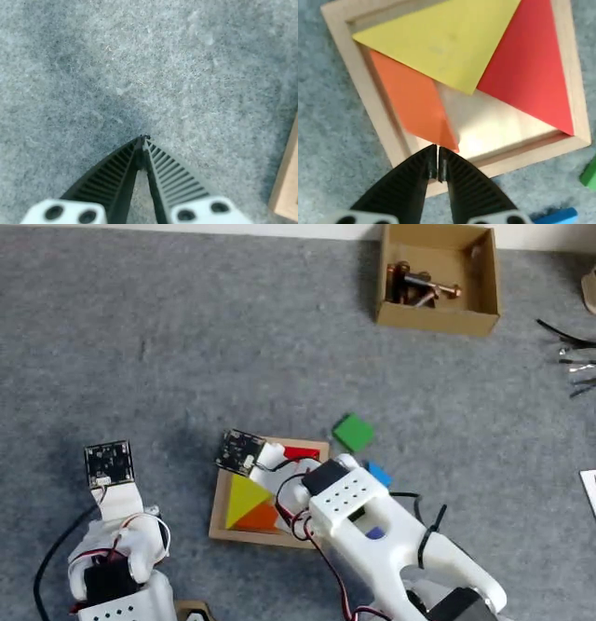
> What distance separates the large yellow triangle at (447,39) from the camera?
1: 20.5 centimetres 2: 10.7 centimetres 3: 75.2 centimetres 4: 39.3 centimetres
2
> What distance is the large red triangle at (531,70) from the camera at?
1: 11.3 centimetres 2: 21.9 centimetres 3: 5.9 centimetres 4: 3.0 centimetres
1
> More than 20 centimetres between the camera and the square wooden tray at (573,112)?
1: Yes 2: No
2
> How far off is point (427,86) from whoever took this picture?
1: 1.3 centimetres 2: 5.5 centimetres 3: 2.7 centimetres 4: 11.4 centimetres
4
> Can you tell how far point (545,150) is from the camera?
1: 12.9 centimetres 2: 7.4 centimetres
1
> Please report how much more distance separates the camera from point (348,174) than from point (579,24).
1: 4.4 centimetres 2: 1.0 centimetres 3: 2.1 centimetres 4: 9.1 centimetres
3
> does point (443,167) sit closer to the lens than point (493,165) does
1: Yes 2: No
1
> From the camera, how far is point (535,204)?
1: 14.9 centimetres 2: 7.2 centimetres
1
